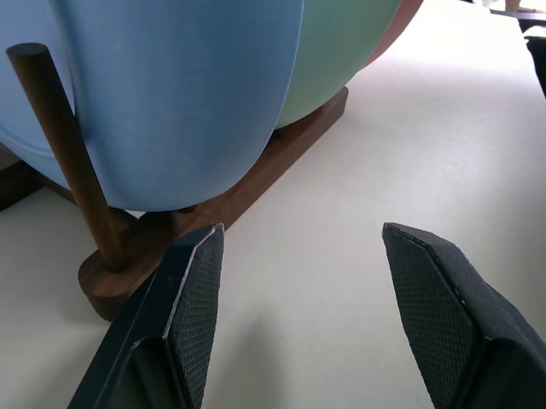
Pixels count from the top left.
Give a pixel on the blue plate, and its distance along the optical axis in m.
(x=188, y=93), 0.08 meters
